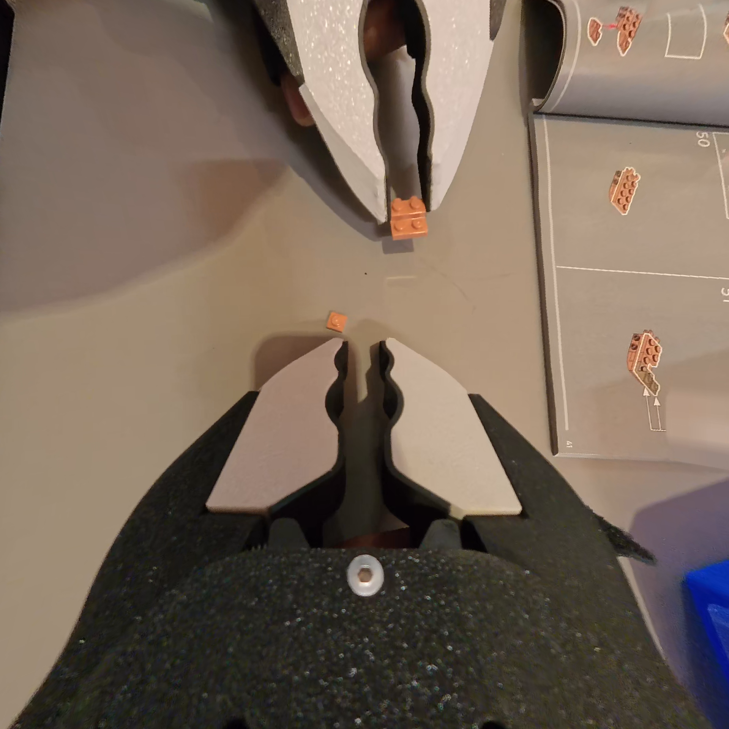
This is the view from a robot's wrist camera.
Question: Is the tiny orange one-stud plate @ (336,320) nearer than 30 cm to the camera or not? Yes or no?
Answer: Yes

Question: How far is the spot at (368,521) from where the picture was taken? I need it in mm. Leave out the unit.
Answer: 133

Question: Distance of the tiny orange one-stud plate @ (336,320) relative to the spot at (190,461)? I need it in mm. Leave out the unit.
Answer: 90

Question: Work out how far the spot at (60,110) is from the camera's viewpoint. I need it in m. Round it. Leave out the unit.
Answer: 0.16

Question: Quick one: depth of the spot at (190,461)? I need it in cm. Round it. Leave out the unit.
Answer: 7

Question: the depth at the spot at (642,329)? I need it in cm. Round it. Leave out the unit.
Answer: 15

